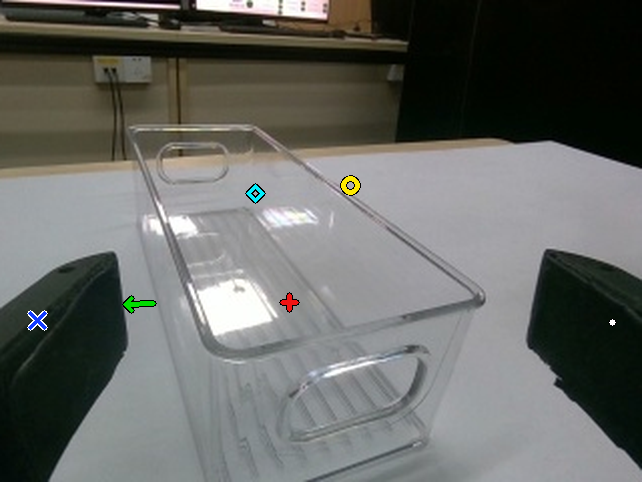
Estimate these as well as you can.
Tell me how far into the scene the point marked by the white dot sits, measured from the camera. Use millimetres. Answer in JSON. {"result_mm": 74}
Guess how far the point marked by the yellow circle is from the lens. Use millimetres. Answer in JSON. {"result_mm": 463}
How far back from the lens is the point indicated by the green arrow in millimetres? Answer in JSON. {"result_mm": 251}
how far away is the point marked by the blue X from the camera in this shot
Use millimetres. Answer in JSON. {"result_mm": 64}
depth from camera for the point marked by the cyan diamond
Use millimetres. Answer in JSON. {"result_mm": 350}
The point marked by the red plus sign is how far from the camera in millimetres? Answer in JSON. {"result_mm": 263}
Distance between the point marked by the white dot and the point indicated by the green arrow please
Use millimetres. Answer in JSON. {"result_mm": 243}
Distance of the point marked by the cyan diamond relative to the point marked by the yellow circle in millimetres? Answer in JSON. {"result_mm": 142}
